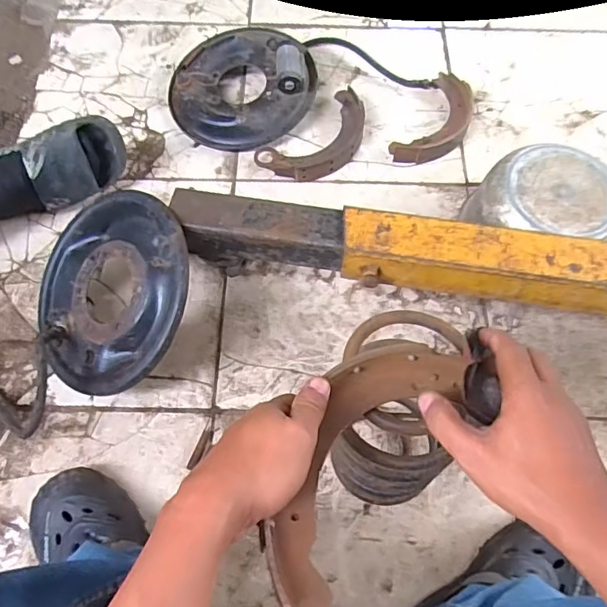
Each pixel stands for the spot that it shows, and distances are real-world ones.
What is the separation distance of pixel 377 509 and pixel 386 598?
101 mm

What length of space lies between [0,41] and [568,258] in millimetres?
1077

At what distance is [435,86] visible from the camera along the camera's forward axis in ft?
3.154

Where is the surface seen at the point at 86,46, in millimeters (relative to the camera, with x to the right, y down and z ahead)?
(-425, -504, 1003)

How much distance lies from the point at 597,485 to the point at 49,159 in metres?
0.787

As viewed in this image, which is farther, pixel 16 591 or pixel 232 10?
pixel 232 10

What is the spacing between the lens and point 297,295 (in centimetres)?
79.2

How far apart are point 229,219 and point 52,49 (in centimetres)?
64.9

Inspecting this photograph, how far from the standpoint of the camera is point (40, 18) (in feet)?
3.361

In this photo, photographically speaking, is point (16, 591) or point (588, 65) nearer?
point (16, 591)

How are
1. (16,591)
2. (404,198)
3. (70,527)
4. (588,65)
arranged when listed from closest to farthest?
(16,591) < (70,527) < (404,198) < (588,65)

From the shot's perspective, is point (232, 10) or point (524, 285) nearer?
point (524, 285)

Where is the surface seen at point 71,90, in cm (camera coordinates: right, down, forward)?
(-43.6, -40.1, 96.2)

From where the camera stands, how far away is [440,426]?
1.125ft

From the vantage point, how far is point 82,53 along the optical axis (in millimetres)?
988

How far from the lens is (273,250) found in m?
0.672

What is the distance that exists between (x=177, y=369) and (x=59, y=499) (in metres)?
0.220

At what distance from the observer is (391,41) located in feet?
3.349

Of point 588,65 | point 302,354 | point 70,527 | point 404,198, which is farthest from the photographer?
point 588,65

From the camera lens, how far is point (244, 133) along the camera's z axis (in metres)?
0.893

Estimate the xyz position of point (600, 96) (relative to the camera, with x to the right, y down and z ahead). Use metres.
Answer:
(0.556, -0.388, 0.959)

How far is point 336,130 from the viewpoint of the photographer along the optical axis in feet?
3.024

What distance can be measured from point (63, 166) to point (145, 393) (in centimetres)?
36.6
